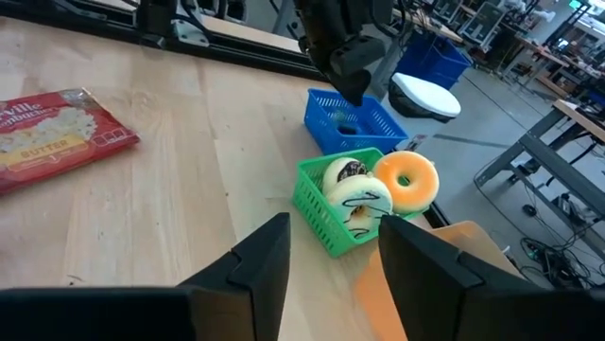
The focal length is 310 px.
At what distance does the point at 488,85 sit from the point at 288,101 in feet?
18.981

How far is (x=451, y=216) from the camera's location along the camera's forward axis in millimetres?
2051

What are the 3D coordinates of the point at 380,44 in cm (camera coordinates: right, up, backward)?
(8.1, 13.5, -32.4)

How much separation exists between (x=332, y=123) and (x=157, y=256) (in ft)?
0.923

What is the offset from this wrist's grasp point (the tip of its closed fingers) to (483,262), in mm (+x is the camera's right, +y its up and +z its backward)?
(30, -2, 41)

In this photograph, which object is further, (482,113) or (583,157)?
(482,113)

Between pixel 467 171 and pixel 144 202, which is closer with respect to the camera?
pixel 144 202

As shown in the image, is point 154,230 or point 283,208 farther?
point 283,208

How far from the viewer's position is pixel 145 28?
0.467 meters

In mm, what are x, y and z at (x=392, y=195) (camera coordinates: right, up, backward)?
(106, -27, -366)

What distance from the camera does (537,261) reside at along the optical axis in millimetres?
2084

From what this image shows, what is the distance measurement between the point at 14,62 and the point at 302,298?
41.8cm

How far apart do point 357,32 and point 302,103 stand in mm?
214

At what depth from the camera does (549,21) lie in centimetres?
474.9

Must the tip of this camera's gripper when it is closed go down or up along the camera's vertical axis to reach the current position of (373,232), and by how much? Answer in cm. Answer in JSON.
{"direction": "down", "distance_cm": 4.4}

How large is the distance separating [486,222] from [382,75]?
1711 millimetres

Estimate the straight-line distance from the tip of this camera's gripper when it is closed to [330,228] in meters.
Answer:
0.220

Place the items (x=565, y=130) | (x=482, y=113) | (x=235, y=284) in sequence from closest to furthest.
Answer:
(x=235, y=284) → (x=565, y=130) → (x=482, y=113)

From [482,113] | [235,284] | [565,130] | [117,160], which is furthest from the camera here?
[482,113]

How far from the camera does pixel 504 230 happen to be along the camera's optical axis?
2.200 metres

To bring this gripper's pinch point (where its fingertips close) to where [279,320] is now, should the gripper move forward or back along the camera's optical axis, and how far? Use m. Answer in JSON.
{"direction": "back", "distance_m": 0.022}

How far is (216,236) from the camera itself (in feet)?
0.997

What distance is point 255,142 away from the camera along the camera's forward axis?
16.84 inches

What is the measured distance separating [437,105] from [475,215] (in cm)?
101.7

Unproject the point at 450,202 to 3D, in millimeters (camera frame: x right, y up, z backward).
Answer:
(1043, -211, -2175)

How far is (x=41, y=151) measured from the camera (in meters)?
0.270

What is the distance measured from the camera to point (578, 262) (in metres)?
2.162
